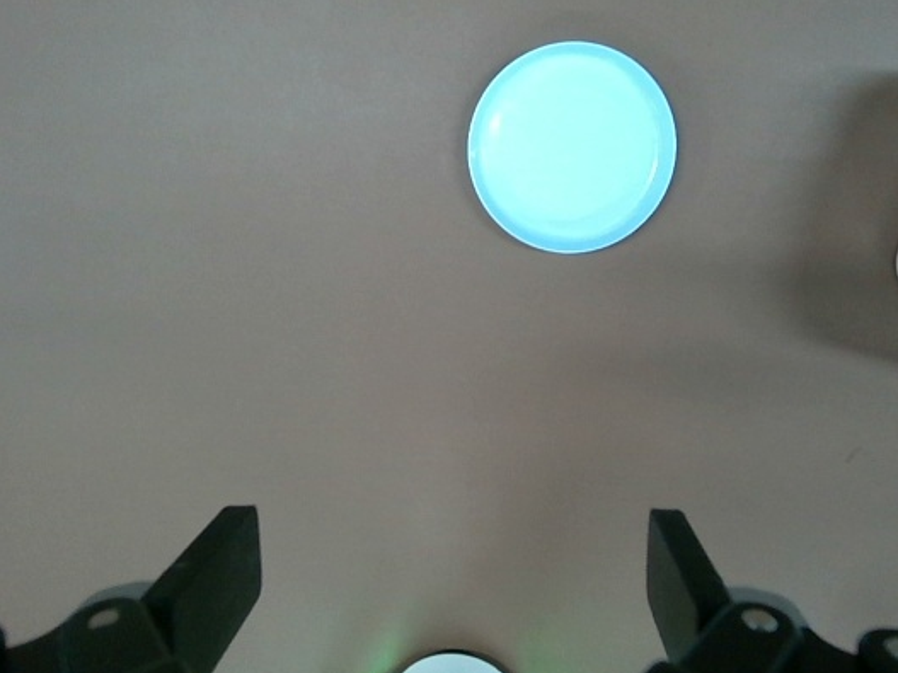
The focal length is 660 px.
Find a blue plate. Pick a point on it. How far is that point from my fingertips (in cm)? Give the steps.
Where the fingertips would meet: pixel (452, 546), depth ≈ 16.4 cm
Blue plate: pixel (575, 140), depth ≈ 60.2 cm
Forward = object depth - fingertip depth = 60.2 - 16.4 = 43.8 cm
Right of the fingertips ≈ 8.4 cm
Down from the fingertips ≈ -20.5 cm
Distance = √(forward² + right² + down²) = √(43.8² + 8.4² + (-20.5)²) = 49.1 cm
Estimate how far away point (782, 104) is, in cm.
59.1
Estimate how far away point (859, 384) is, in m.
0.640
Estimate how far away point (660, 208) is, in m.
0.616
